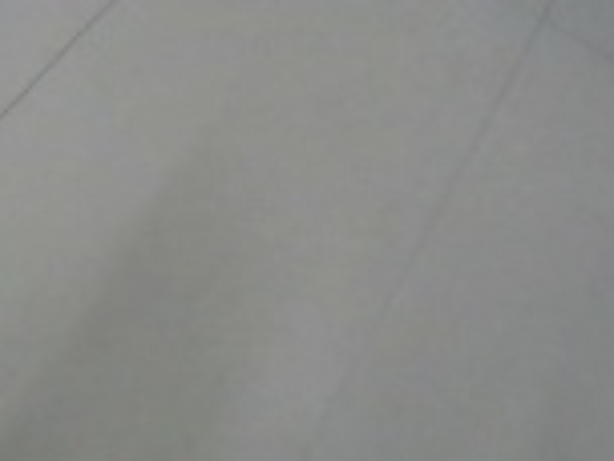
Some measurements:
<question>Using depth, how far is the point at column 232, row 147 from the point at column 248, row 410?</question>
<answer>2.4 inches.</answer>
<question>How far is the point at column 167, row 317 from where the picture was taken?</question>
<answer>6.8 inches.</answer>
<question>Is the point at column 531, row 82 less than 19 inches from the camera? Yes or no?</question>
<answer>Yes.</answer>
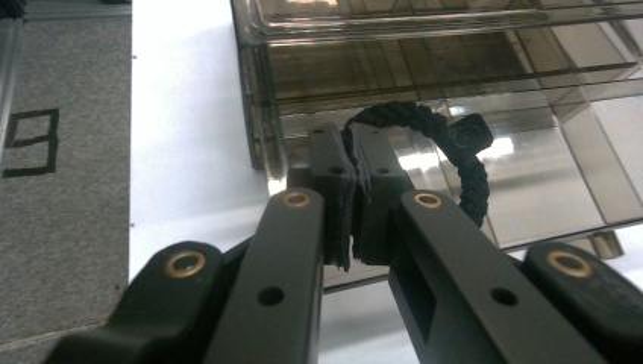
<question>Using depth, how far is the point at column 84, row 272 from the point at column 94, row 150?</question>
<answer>13.9 inches.</answer>
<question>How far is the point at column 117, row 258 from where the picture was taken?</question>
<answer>33.8 inches.</answer>
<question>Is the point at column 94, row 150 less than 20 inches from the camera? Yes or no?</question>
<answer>No.</answer>
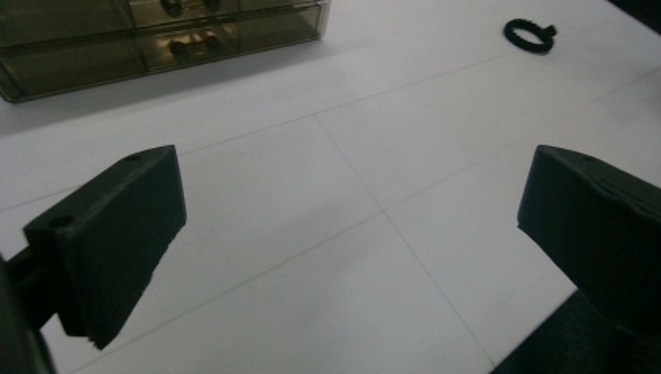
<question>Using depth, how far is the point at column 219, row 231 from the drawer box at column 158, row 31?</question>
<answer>5.5 inches.</answer>
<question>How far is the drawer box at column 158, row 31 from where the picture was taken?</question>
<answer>8.7 inches.</answer>
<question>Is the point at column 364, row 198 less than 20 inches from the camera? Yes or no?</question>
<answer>Yes.</answer>
